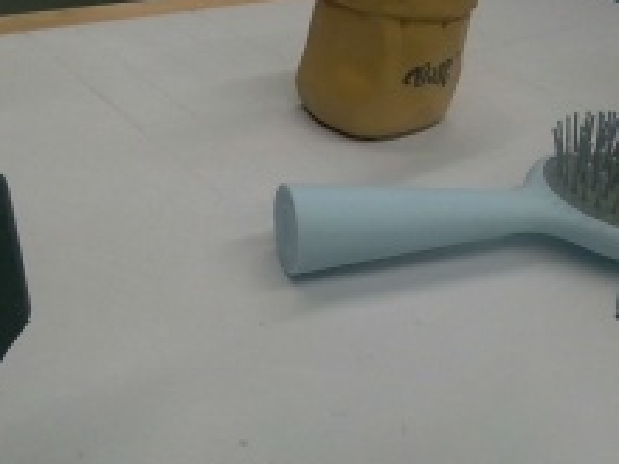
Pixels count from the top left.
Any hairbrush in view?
yes
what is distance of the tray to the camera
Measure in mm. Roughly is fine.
tray not visible
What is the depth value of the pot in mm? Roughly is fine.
275
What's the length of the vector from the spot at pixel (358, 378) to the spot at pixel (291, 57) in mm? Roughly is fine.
265
